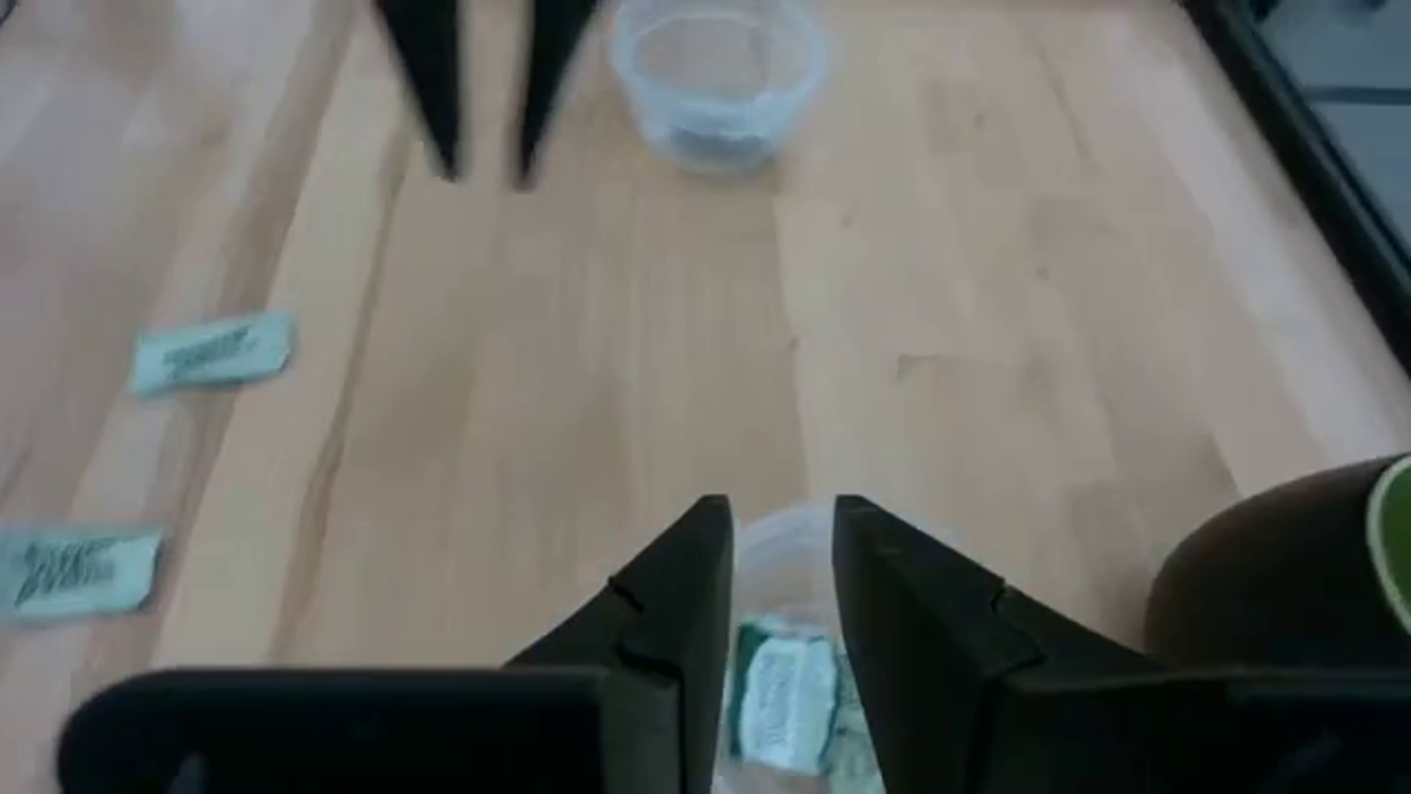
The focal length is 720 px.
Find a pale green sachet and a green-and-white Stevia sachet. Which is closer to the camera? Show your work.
Pale green sachet: at (228, 351), depth ≈ 30.1 cm
Green-and-white Stevia sachet: at (785, 660), depth ≈ 23.8 cm
Depths: 23.8 < 30.1
Closer to the camera: green-and-white Stevia sachet
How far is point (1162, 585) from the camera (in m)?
0.250
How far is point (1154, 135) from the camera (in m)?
0.419
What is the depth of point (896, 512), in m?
0.289
